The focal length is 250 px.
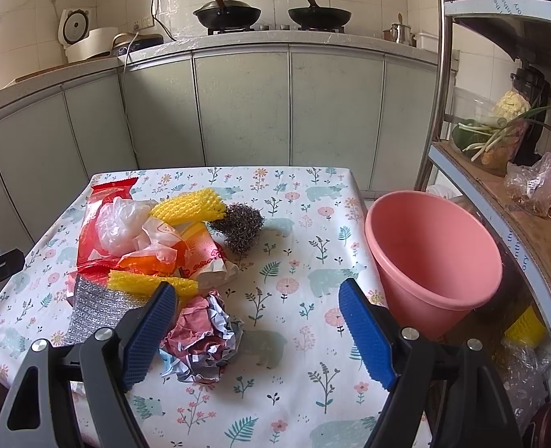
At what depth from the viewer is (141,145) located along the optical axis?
1.07 m

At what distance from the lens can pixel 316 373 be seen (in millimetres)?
177

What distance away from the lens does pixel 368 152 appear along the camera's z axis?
1060 mm

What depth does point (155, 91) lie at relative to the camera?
35.79 inches

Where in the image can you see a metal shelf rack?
[501, 199]

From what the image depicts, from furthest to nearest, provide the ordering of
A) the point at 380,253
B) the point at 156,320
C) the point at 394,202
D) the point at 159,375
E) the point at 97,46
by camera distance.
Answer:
the point at 97,46
the point at 394,202
the point at 380,253
the point at 159,375
the point at 156,320

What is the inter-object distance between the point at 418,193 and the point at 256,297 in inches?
12.22

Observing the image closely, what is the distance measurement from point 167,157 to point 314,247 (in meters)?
1.05

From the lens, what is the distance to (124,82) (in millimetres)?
868

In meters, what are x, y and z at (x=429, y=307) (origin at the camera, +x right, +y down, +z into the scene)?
(0.170, 0.092, 0.228)

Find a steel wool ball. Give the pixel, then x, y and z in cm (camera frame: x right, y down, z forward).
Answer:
(244, 230), at (-3.4, 0.7, 27.5)

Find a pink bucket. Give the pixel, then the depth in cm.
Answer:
[431, 257], 39.9 cm

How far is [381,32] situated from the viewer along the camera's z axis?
1.10 metres

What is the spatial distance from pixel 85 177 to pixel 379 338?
41.25 inches

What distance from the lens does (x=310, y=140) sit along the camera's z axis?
1.05 m

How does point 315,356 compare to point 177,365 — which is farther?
point 315,356

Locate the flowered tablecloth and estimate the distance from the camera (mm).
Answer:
(297, 375), 177 mm

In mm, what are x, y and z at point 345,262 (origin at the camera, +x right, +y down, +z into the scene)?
(80, 44, 278)

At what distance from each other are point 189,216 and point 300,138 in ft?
2.95

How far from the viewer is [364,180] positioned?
3.791ft

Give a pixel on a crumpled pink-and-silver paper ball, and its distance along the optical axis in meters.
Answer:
(203,342), 0.163 meters

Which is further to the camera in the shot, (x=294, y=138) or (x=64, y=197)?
(x=294, y=138)
